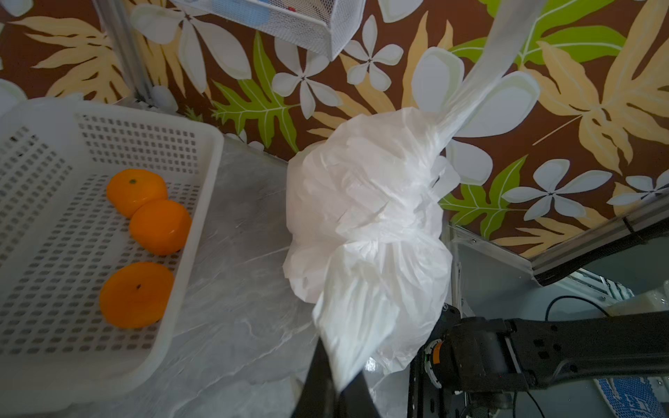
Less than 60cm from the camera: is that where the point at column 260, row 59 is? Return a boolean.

true

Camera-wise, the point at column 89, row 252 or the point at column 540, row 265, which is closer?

the point at column 89, row 252

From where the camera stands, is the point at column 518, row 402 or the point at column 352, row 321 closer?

the point at column 352, row 321

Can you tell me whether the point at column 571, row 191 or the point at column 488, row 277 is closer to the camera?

the point at column 571, row 191

